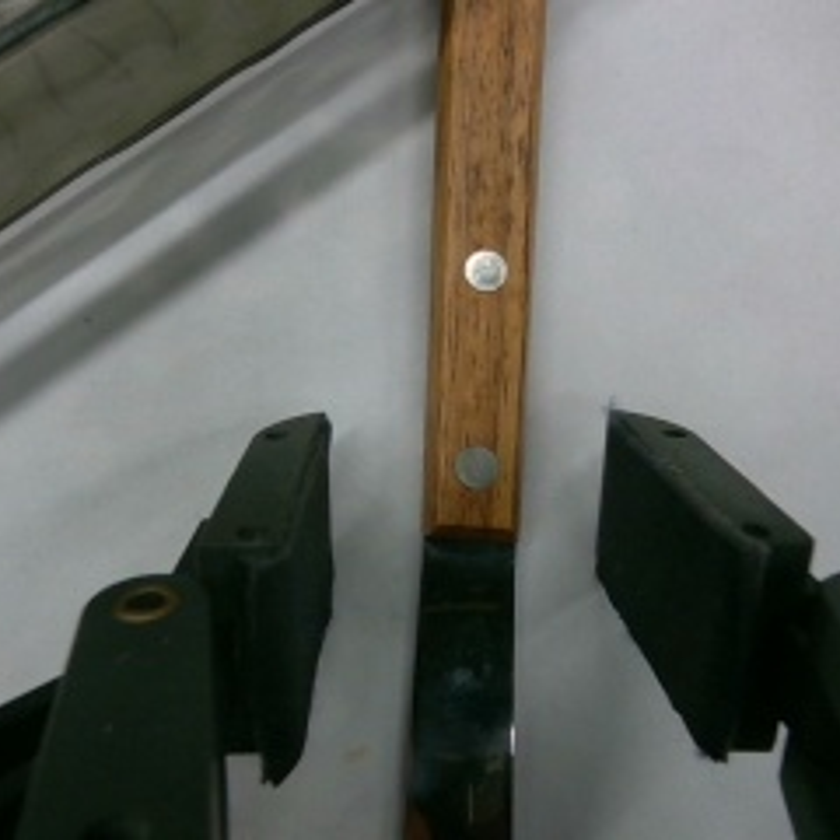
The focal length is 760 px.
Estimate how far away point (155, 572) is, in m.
0.108
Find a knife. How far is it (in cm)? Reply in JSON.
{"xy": [460, 789], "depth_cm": 9.9}
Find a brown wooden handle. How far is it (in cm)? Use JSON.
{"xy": [484, 341], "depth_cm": 10.5}
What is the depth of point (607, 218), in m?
0.120
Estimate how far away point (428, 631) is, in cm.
10.3
